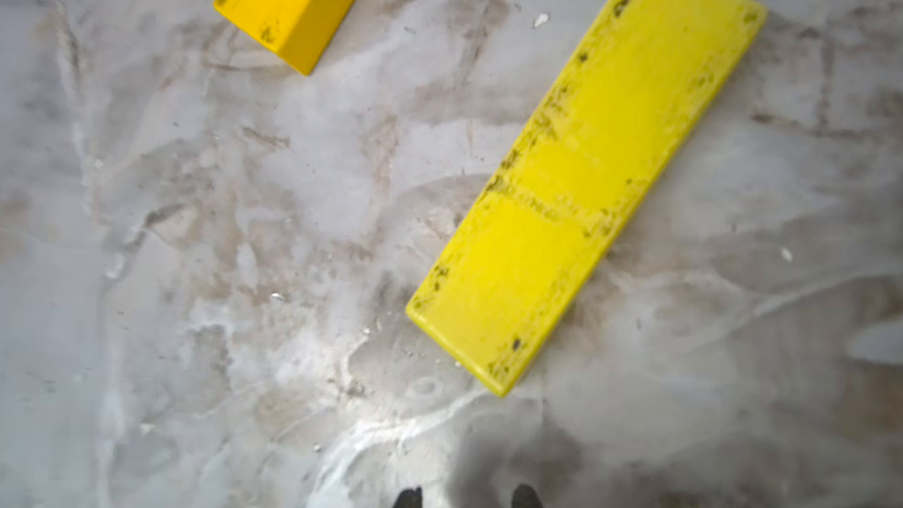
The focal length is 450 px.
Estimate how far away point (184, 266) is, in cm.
14.0
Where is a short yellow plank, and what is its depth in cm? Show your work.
Pixel: (663, 45)
Opposite edges: (523, 129), (637, 205)
Apparent size = √((637 − 523)² + (205 − 129)²) = 137 px
Physical size ≈ 2.8 cm
Distance = focal length × physical size ÷ apparent size = 450 × 2.8 ÷ 137 = 9.2 cm
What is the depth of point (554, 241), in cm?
9.4
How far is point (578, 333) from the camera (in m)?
0.10
